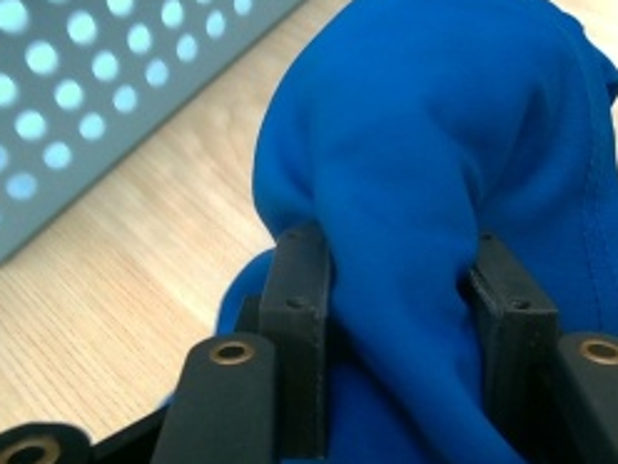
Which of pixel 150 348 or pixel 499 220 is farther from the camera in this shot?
pixel 150 348

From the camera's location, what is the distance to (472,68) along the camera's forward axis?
0.091 m

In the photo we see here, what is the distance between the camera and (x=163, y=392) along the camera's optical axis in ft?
0.533

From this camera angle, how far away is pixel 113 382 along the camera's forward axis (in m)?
0.166

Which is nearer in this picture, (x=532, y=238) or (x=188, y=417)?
(x=188, y=417)

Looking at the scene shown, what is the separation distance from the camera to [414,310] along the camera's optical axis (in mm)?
76

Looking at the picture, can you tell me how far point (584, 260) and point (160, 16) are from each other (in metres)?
0.155

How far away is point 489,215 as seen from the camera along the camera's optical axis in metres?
0.095

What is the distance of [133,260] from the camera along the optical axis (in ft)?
0.612

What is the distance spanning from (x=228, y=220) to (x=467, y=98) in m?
0.116

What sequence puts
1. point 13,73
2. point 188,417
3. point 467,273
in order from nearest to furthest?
point 188,417, point 467,273, point 13,73

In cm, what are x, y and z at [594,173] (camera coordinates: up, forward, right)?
(1.1, 9.6, 5.2)

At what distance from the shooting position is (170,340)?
0.170 metres

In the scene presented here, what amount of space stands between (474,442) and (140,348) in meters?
0.127

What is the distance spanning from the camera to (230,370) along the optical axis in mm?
66

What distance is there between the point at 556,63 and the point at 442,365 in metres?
0.060

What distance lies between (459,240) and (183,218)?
0.129 metres

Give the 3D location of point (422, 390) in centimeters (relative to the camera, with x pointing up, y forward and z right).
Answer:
(-2.1, 7.0, 1.5)

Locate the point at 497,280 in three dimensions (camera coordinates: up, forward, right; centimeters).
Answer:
(-0.7, 7.9, 2.8)

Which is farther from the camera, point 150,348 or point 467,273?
point 150,348

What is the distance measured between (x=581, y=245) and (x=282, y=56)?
162mm

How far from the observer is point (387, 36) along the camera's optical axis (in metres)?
0.102

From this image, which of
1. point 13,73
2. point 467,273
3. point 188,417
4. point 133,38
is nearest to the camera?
point 188,417
